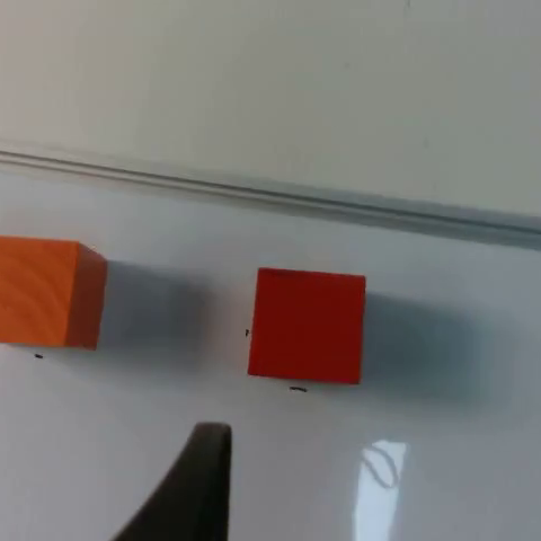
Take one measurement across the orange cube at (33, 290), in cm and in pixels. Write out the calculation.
Actual size ≈ 4.9 cm
Edge pixels: (29, 343), (38, 239)
Apparent size = √((38 − 29)² + (343 − 239)²) = 104 px
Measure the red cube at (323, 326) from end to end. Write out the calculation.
Actual size ≈ 5.0 cm
Edge pixels: (253, 321), (362, 330)
Apparent size = √((362 − 253)² + (330 − 321)²) = 109 px
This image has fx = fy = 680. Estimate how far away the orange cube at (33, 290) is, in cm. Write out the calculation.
Distance = focal length × actual size ÷ apparent size = 680 × 4.9 ÷ 104 = 32.0 cm
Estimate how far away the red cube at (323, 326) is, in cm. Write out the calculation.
Distance = focal length × actual size ÷ apparent size = 680 × 5.0 ÷ 109 = 31.2 cm
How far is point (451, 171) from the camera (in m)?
0.382
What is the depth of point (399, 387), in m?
0.358
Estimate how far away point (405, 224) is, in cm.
37.4
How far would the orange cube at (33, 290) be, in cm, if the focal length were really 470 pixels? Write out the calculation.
Distance = focal length × actual size ÷ apparent size = 470 × 4.9 ÷ 104 = 22.1 cm
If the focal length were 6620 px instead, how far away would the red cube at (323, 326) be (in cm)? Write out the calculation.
Distance = focal length × actual size ÷ apparent size = 6620 × 5.0 ÷ 109 = 303.7 cm
